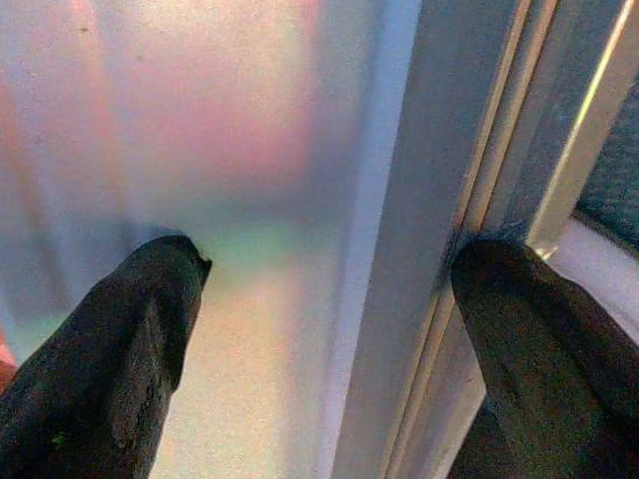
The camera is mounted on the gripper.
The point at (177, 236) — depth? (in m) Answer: 0.102 meters from the camera.
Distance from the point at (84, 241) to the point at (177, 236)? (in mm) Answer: Best guess: 22 millimeters.
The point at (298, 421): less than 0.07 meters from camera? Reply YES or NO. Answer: NO.
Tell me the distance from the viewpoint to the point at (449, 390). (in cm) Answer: Its depth is about 12.3 centimeters.
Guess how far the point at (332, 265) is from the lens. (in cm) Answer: It's roughly 11.1 centimeters from the lens.
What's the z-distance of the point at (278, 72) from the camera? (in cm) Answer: Roughly 9.2 centimeters from the viewpoint.
